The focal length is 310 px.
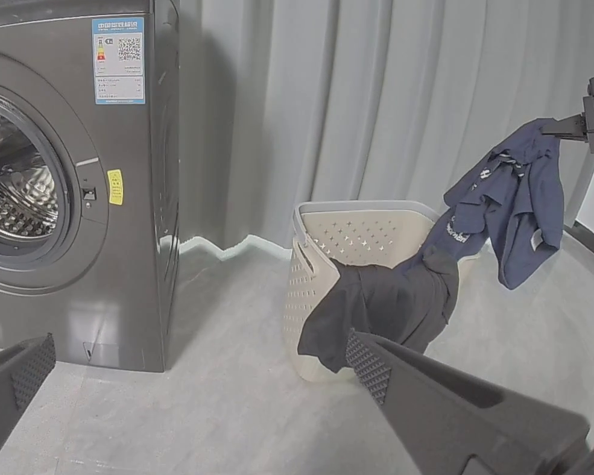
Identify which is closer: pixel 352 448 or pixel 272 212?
pixel 352 448

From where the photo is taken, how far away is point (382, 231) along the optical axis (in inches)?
34.13

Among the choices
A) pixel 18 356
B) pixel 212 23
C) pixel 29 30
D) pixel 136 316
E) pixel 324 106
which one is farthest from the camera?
pixel 324 106

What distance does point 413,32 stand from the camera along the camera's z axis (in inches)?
35.07

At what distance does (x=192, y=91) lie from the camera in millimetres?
815

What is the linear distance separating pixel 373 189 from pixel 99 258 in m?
0.970

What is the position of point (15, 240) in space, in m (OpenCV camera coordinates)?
(-0.540, 0.029, 0.454)

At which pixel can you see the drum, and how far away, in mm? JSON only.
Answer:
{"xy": [3, 176], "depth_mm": 574}

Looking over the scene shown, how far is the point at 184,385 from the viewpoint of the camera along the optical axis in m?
0.667

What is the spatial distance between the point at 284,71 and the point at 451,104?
2.101 ft

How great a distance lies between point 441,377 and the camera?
0.082m

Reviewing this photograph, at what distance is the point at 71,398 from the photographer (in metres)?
0.543

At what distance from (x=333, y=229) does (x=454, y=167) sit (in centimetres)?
71.6

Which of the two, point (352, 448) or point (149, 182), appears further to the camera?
point (352, 448)

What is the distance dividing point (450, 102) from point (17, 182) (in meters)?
1.426

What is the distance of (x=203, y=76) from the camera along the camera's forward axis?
0.821m

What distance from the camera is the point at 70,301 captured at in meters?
0.488

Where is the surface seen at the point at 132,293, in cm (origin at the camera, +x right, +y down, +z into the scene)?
(-28.2, 11.0, 50.5)
